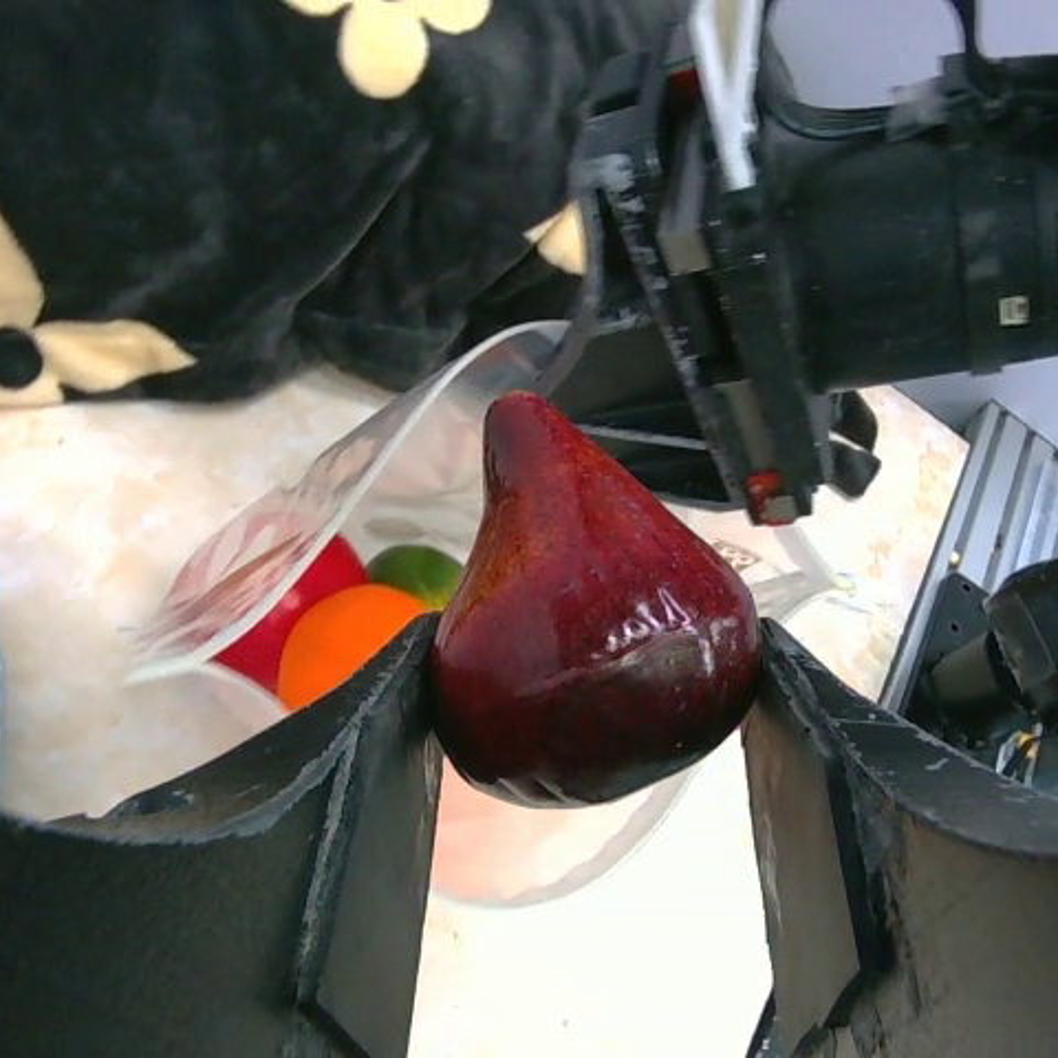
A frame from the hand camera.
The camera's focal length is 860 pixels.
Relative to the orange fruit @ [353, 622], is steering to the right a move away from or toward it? Away from
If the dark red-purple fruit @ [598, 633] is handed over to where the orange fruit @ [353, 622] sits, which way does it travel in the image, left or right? Left
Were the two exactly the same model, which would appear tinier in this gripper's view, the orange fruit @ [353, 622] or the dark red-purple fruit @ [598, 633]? The orange fruit
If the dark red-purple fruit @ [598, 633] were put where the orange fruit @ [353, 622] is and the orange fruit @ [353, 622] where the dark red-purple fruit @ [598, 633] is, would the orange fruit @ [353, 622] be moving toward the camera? Yes
